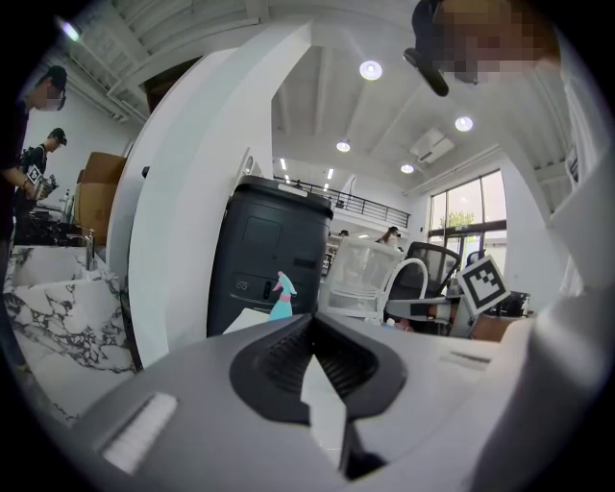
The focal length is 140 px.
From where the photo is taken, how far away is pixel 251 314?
1.521ft

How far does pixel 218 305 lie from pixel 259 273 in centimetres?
24.6

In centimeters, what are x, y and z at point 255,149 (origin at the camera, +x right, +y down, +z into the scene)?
(-82.9, -144.2, 187.0)

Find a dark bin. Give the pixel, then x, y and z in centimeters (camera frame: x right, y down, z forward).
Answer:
[270,251], at (-17.6, 2.8, 62.6)

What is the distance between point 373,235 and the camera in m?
6.232

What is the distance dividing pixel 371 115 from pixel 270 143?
376.7cm

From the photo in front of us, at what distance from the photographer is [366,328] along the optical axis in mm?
80

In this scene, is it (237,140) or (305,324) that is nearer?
(305,324)

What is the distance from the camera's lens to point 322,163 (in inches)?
216.52

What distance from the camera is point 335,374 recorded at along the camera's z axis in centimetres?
7.8

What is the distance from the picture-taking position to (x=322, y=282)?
88.6cm

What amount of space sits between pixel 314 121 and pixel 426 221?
608.6cm

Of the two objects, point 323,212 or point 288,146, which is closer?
point 323,212

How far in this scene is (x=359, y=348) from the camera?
0.205 ft

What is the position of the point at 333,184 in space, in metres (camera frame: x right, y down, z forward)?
(1.066, -2.754, 6.183)

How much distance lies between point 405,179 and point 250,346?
25.516ft

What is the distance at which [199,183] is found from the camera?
0.344m

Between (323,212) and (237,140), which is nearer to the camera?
(237,140)

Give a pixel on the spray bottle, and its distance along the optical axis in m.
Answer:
(281, 297), 0.408 m
